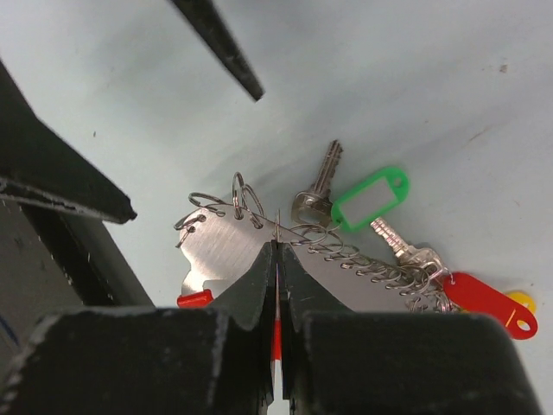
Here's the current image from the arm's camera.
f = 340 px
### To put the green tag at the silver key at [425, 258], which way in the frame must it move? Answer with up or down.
Down.

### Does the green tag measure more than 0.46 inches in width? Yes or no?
Yes.

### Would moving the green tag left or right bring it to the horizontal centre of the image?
Left.

